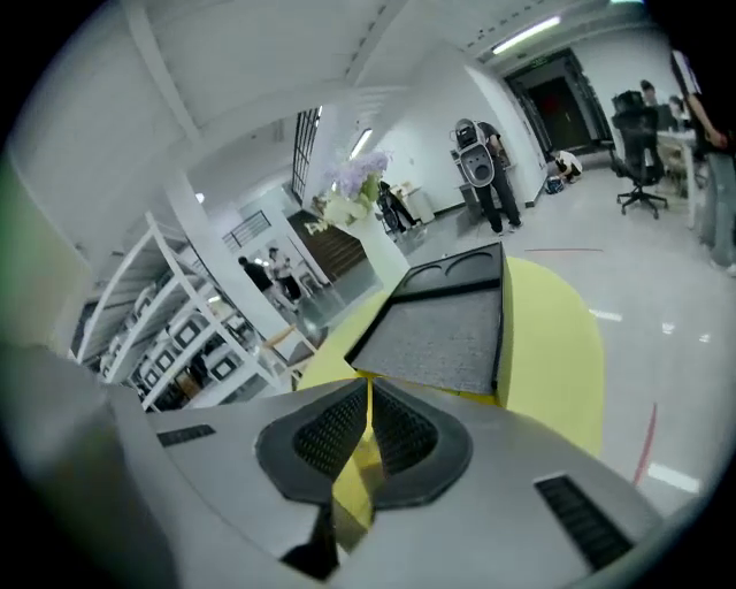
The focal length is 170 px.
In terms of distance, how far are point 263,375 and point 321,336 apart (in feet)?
1.893

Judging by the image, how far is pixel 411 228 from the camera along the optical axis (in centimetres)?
397.3

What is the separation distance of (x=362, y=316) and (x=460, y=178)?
3569mm

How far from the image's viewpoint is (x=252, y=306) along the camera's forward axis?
1560 mm

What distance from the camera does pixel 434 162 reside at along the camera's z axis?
9.520ft

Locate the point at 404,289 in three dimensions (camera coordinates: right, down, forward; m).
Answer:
(0.066, -0.009, 0.337)

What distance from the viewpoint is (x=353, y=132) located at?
3.246 metres

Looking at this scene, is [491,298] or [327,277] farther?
[327,277]

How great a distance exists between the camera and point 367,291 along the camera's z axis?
226.6 cm

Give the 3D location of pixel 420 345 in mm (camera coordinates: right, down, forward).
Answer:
(64, 67, 212)

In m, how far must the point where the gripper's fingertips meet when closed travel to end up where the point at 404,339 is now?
0.144

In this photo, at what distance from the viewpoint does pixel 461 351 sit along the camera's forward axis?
0.168 metres

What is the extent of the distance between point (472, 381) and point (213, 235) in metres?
2.205

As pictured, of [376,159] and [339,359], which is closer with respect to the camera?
[376,159]

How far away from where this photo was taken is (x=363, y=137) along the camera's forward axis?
3.060m

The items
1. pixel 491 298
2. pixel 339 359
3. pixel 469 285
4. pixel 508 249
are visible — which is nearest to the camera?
pixel 491 298

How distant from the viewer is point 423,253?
2.504 metres

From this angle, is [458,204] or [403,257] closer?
[403,257]

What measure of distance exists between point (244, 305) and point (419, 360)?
6.075 ft

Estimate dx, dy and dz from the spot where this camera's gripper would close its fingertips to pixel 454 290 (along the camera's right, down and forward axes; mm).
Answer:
(137, -58, 145)

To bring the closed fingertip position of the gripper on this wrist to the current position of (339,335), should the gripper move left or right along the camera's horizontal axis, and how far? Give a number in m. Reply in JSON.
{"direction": "left", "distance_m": 0.093}

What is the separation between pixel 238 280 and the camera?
4.955 feet

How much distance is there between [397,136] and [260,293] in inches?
163.18

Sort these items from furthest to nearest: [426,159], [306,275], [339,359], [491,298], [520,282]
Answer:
1. [306,275]
2. [426,159]
3. [339,359]
4. [520,282]
5. [491,298]

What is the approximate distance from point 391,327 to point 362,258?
13.833 feet

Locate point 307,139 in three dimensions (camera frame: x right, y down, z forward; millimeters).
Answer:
(-1639, -4005, 3482)

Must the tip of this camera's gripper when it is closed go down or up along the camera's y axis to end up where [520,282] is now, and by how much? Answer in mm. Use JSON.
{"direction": "up", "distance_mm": 75}
